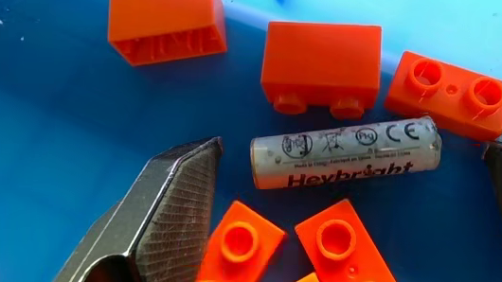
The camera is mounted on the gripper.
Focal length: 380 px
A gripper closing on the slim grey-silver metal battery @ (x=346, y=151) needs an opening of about 1.4 cm.
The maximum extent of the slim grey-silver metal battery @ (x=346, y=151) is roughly 5.2 cm.
